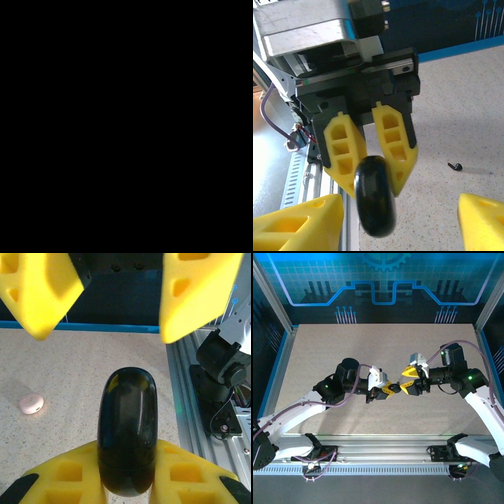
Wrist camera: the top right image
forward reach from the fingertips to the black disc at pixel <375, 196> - 13 mm
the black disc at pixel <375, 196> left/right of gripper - Left
